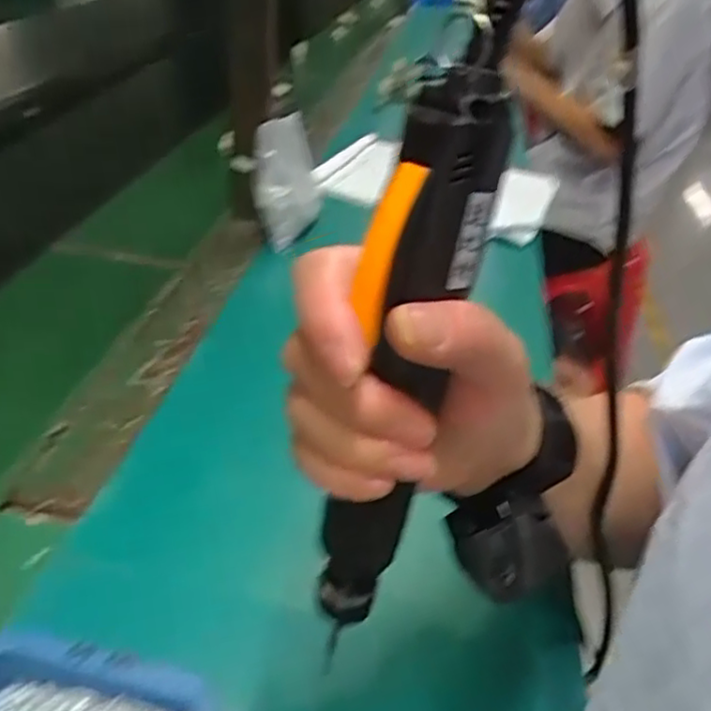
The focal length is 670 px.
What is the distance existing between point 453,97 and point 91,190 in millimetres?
1218

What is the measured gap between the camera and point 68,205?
1.259 metres

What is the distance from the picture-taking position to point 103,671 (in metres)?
0.318

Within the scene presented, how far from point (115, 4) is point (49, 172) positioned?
0.541 m

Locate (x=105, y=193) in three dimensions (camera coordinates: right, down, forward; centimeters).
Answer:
(-48.6, -31.5, 130.9)

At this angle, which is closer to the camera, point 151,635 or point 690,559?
point 690,559

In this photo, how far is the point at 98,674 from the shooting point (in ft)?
1.039

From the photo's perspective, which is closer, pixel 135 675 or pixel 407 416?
pixel 407 416

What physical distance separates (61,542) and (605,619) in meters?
0.314

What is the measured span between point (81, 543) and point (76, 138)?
2.973 ft

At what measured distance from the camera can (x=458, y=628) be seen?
14.96 inches

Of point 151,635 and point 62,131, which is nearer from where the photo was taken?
point 151,635

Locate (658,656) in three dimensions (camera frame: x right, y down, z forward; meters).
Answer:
(0.104, 0.103, 0.232)

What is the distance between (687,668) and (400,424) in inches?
4.83

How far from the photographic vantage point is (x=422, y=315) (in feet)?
0.634

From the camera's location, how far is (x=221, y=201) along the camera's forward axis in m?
1.018

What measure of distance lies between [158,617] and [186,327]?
0.869ft

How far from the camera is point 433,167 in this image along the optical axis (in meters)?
0.189

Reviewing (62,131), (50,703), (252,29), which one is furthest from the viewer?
(62,131)

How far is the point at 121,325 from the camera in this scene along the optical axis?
71.5 centimetres

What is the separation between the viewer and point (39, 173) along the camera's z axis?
3.680ft

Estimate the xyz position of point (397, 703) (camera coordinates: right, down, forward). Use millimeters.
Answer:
(22, 185, 358)

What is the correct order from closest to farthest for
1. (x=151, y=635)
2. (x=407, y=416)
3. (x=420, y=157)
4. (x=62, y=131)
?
1. (x=420, y=157)
2. (x=407, y=416)
3. (x=151, y=635)
4. (x=62, y=131)
